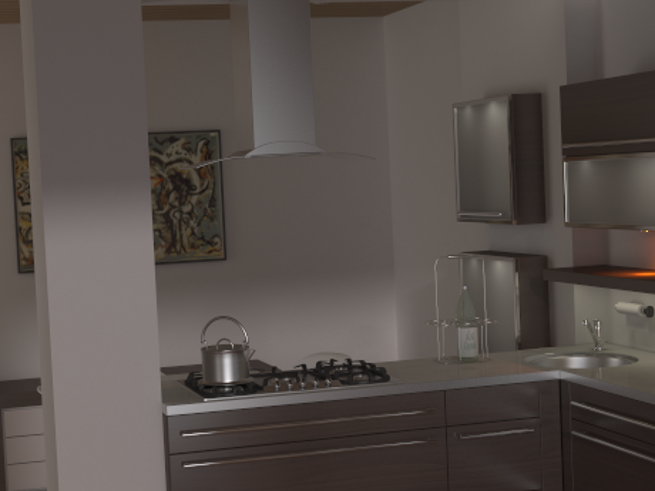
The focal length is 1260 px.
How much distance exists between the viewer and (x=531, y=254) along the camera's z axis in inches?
241

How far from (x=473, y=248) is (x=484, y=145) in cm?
73

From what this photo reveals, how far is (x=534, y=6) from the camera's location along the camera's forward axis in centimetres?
595

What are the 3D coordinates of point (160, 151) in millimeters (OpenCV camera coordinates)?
(-1011, -568, 7572)

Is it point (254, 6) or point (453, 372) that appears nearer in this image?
point (254, 6)

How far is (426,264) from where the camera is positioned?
25.1 ft

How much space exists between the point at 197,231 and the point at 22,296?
1.13 meters

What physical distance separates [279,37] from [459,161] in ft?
6.03

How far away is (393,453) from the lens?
4.89 meters

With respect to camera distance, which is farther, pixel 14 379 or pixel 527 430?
pixel 14 379

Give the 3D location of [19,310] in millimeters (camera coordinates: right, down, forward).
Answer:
(-1822, 388, 7337)

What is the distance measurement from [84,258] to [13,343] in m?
3.01

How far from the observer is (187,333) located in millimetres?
7687

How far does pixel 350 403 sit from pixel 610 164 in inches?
55.7

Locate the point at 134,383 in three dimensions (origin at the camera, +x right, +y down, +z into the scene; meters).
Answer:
(-0.71, 0.51, 4.62)

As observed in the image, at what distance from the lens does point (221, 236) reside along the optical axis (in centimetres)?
772

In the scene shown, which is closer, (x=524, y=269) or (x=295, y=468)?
(x=295, y=468)

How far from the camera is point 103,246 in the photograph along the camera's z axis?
15.0 feet

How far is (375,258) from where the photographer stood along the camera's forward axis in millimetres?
8080

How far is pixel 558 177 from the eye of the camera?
19.2ft

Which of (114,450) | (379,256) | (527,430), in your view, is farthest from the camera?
(379,256)

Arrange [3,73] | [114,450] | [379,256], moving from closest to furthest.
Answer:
[114,450]
[3,73]
[379,256]

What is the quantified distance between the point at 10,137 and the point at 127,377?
3116mm
